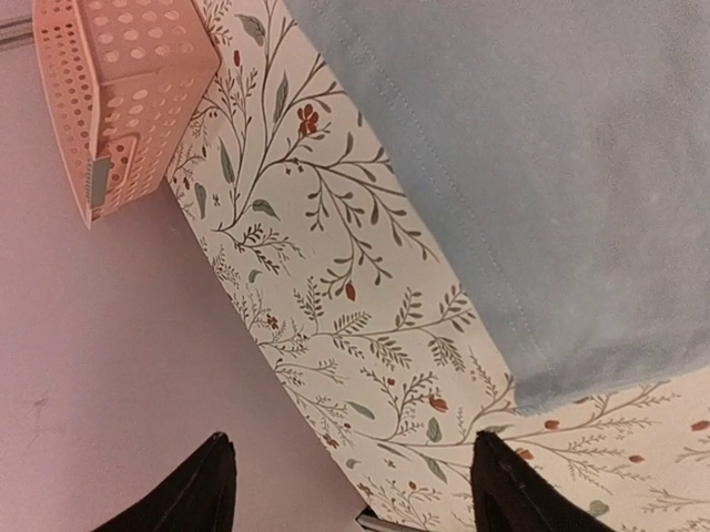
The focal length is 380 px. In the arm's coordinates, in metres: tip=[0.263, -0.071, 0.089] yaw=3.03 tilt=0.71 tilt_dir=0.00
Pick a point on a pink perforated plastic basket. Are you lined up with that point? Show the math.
Pink perforated plastic basket: at (129, 67)
Where the gripper would land, going straight down: (487, 305)
Error right in the picture ≈ -0.172 m
Error up in the picture ≈ 0.104 m
Picture right, in the arm's axes = (cos(yaw), sin(yaw)) = (cos(3.03), sin(3.03)) = (-0.994, 0.111)
Picture up, in the arm's axes = (-sin(yaw), cos(yaw)) = (-0.111, -0.994)
Move = error right * picture right + error up * picture up = -0.172 * (-0.994, 0.111) + 0.104 * (-0.111, -0.994) = (0.159, -0.122) m
New position = tip + move = (0.263, -0.071) + (0.159, -0.122) = (0.422, -0.193) m
Distance to move = sqrt(0.159^2 + (-0.122)^2) = 0.200 m
Lined up (within 0.02 m)? 0.200 >= 0.02, so no
